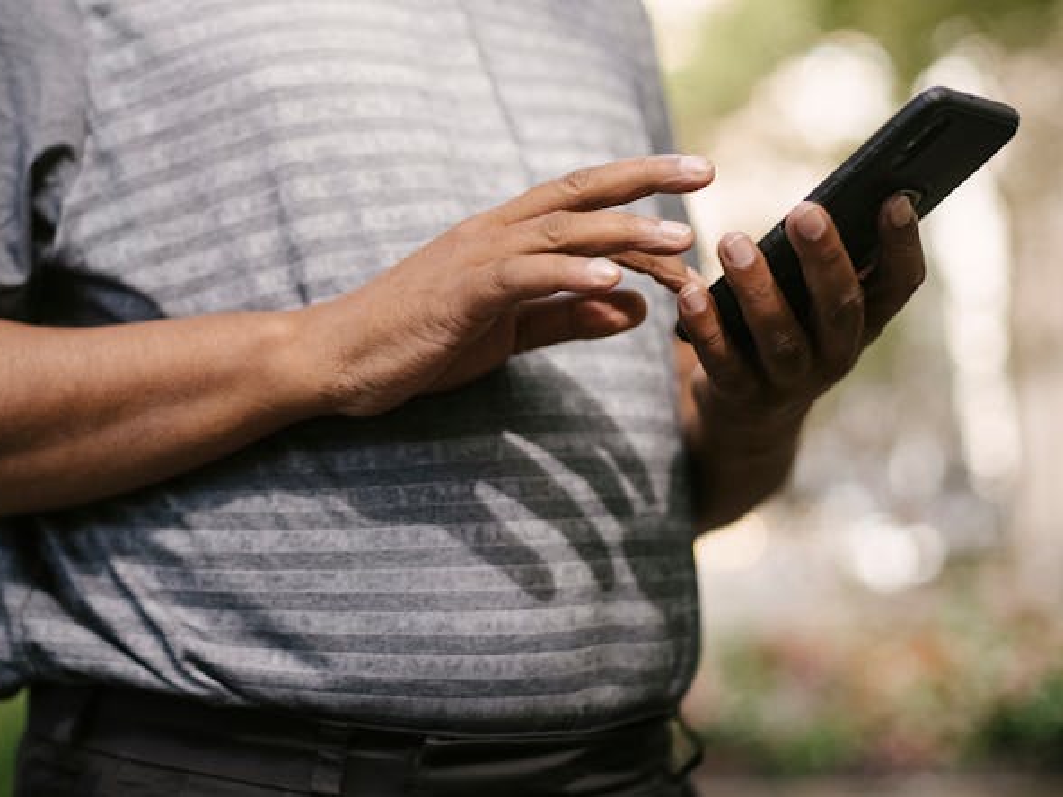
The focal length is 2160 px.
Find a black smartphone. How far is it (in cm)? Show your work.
Pixel: (873, 180)
Endpoints: (683, 338), (992, 101)
Span in pixels = √((992 - 683)² + (338 - 101)²) = 389 px
Actual span ≈ 14.8 cm
Distance = focal length × actual span / span in pixels = 2160 × 14.8 / 389 = 82.2 cm
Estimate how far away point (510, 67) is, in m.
0.979
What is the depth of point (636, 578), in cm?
92.4
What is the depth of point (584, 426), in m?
0.920
